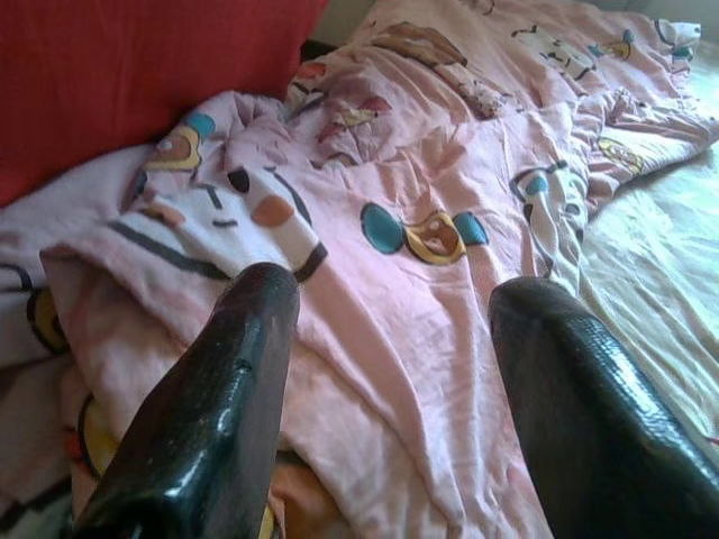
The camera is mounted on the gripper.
Prompt: In this photo, does point x=649, y=151 lie less than 90 centimeters from the point the shot was taken from?
A. No
B. Yes
Response: B

Prompt: which is nearer, point x=307, y=140 or point x=352, y=393
A. point x=352, y=393
B. point x=307, y=140
Response: A

Prompt: Has point x=507, y=262 got more than 60 centimeters of space between it and the camera?
A. Yes
B. No
Response: B

